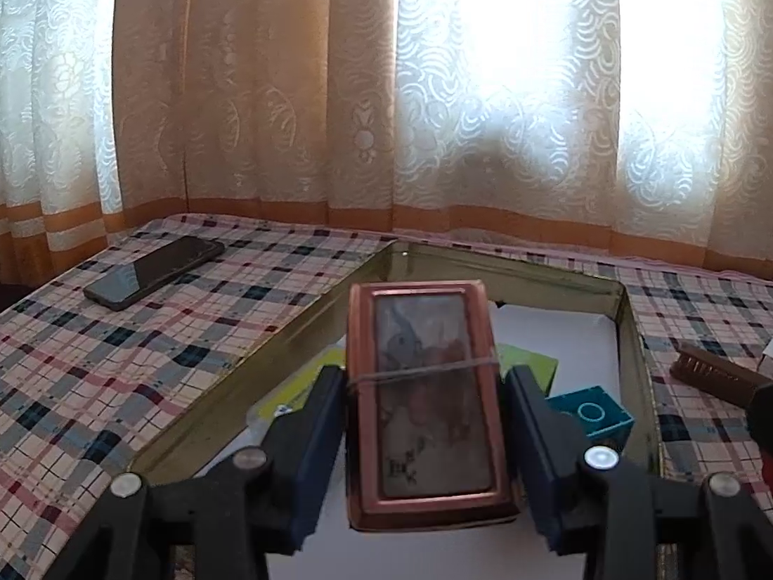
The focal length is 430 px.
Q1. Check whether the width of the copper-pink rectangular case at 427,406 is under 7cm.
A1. yes

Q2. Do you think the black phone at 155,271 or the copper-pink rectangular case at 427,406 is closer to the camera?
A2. the copper-pink rectangular case

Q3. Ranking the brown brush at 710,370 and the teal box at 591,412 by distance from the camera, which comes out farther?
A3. the brown brush

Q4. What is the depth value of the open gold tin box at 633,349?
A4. 24.6cm

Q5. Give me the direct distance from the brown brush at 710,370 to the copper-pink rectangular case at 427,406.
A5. 25.9cm

